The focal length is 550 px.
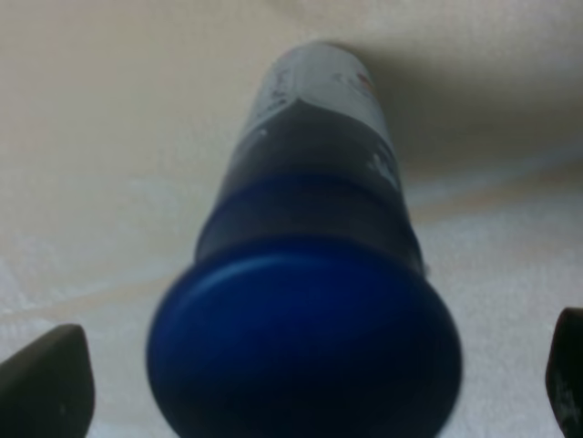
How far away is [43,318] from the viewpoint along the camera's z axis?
12.03 inches

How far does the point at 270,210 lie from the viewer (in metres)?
0.094

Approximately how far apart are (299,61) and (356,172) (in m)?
0.104

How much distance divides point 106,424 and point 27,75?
207mm

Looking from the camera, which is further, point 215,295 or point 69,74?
point 69,74

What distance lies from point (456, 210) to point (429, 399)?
18.8cm

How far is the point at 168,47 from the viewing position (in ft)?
0.792

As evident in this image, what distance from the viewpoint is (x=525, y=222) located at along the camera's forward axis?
0.267 meters

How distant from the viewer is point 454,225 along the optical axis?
27.0cm

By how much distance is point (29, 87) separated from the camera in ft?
0.826

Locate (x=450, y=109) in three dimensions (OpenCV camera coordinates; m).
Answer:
(0.071, -0.047, 0.247)

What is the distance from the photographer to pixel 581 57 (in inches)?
9.24

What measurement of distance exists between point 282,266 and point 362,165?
0.132 feet

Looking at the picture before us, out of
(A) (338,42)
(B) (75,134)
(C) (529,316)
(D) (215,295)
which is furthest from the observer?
(C) (529,316)

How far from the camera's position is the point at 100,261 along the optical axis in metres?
0.289

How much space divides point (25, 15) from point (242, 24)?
0.093m

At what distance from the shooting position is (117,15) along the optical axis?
23.7 cm

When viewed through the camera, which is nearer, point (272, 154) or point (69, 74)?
point (272, 154)

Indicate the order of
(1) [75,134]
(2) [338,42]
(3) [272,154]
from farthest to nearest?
(1) [75,134]
(2) [338,42]
(3) [272,154]

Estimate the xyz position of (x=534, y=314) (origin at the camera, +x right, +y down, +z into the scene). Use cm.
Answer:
(12.6, 5.1, 28.9)

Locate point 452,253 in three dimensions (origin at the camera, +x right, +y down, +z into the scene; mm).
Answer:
(80, 18, 276)

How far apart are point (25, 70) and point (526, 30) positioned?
0.216 meters

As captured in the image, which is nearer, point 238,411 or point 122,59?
point 238,411
